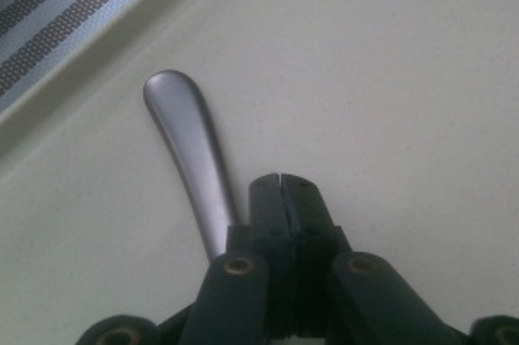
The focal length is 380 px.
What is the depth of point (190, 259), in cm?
11.4
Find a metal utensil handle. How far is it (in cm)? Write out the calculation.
Pixel: (190, 149)
Edges: (177, 168), (219, 151)
Size in the image = √((219 − 177)² + (168 − 151)²) = 45 px
Real size ≈ 1.4 cm
Depth = focal length × real size / size in the image = 380 × 1.4 / 45 = 11.8 cm
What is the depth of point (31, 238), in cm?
11.7
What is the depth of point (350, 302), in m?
0.062
